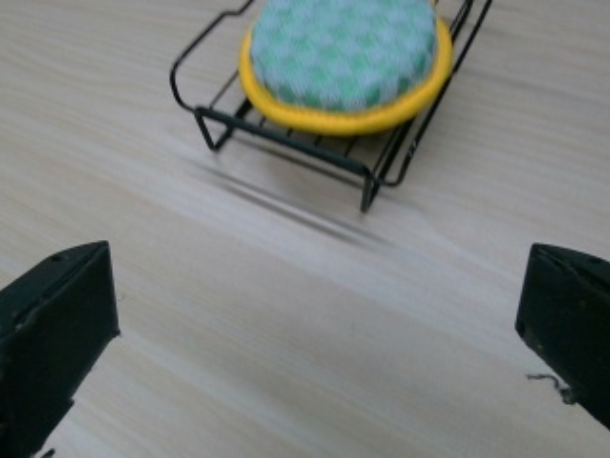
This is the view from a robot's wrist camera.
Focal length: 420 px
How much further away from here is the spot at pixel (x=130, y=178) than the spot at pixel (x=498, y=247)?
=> 3.7 cm
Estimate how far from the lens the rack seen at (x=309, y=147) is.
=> 22.0 cm
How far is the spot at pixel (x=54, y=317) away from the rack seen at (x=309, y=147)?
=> 17.1 cm
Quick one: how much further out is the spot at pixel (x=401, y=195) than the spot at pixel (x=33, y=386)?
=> 19.1 cm
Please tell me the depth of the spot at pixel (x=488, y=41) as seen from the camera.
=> 30.5 cm
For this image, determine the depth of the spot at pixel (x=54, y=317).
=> 6.4 cm
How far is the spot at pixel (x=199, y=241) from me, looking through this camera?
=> 24.5 cm
